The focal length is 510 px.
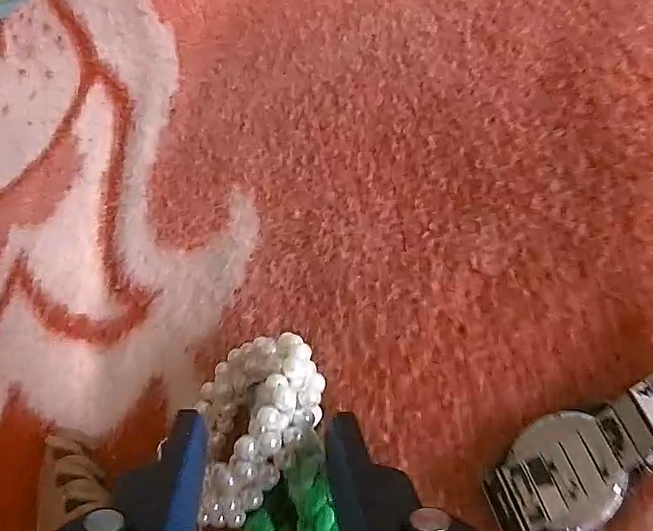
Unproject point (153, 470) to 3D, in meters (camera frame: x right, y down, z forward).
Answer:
(-0.034, 0.041, 0.092)

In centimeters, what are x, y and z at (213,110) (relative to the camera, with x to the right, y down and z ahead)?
(-5.3, -7.5, 23.6)

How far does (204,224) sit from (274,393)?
0.11 metres

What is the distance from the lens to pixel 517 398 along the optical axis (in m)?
0.12

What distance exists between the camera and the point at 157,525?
0.08 m

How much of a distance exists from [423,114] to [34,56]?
284 mm

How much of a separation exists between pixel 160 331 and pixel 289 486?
0.10 m

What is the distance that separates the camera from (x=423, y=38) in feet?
0.61

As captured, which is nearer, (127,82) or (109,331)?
(109,331)

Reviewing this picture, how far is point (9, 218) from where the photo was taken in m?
0.27

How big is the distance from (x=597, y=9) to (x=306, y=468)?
18.1 centimetres

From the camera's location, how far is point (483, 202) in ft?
0.49

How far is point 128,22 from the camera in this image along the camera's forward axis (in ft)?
0.90

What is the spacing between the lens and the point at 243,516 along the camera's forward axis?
121mm

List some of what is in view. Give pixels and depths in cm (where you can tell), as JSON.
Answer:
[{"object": "metal watch", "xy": [582, 471], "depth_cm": 9.7}, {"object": "white pearl bracelet", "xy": [272, 388]}, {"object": "orange blanket", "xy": [500, 97], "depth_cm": 15.8}]

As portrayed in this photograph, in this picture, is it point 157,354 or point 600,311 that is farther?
point 157,354

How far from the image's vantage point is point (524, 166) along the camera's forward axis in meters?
0.14

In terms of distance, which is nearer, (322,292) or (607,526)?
(607,526)
